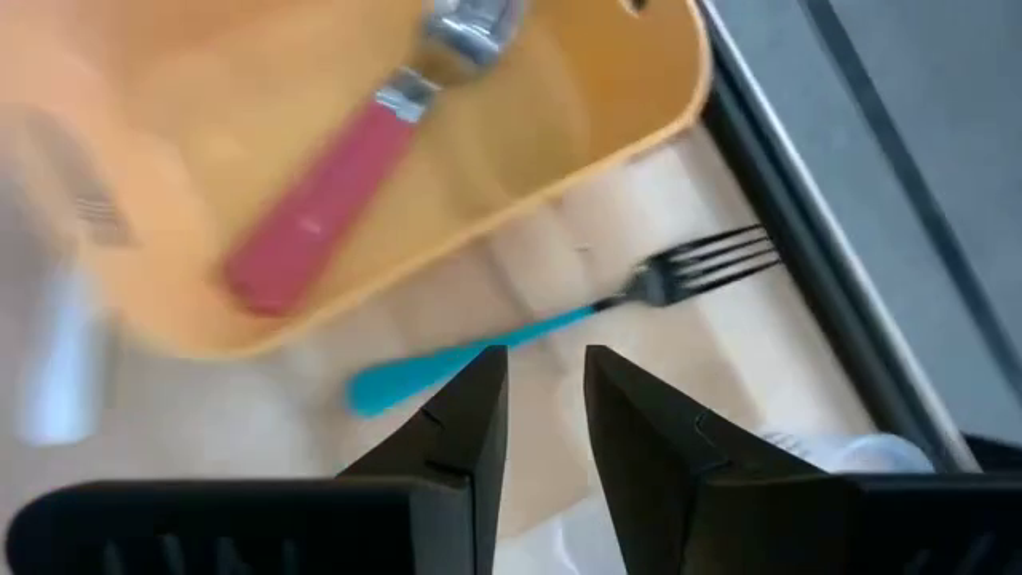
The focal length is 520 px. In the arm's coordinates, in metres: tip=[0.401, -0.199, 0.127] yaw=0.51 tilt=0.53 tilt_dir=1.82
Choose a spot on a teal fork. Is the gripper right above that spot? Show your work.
Teal fork: at (530, 333)
Where the gripper would land: (491, 369)
Offset right in the image ≈ 0.017 m
Offset up in the image ≈ 0.016 m
Image right, in the arm's axes = (cos(yaw), sin(yaw)) = (cos(0.51), sin(0.51)) = (0.873, 0.488)
Image up, in the arm's axes = (-sin(yaw), cos(yaw)) = (-0.488, 0.873)
Move = offset right · image right + offset up · image up = 0.017 · (0.873, 0.488) + 0.016 · (-0.488, 0.873) = (0.007, 0.022) m
Target = tip + move = (0.401, -0.199) + (0.007, 0.022) = (0.408, -0.177) m
Distance to move = √(0.007² + 0.022²) = 0.023 m
Lined up (within 0.02 m)? 0.023 ≥ 0.02, so no
